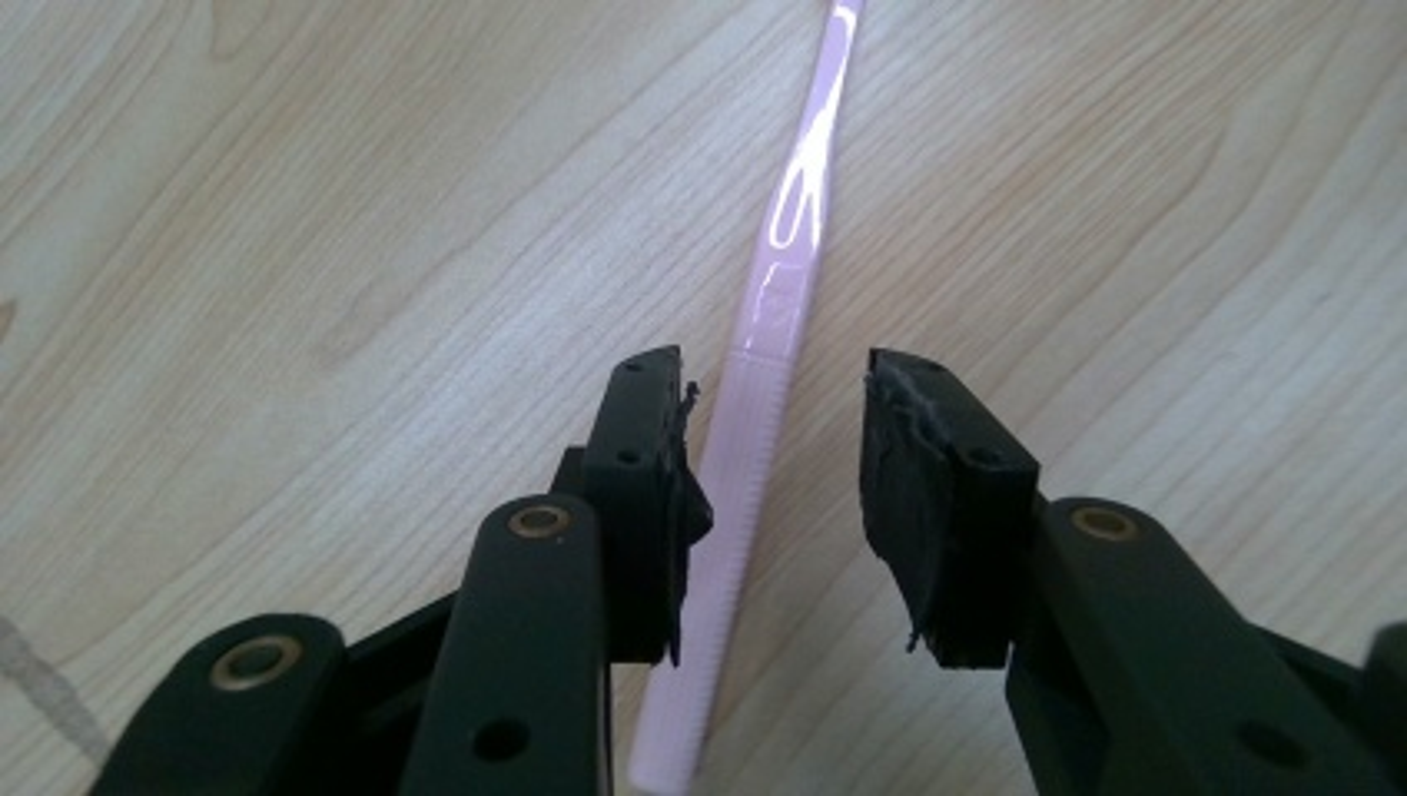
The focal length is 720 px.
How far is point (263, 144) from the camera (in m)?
0.14
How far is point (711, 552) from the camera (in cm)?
13.2
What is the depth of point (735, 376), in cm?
12.9
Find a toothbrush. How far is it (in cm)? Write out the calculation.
Pixel: (744, 426)
Edge pixels: (722, 388), (783, 403)
Size in the image = sqrt((783 - 722)**2 + (403 - 388)**2) = 63 px
True size ~ 1.1 cm
Distance from the camera = focal length * true size / size in the image = 720 * 1.1 / 63 = 12.6 cm
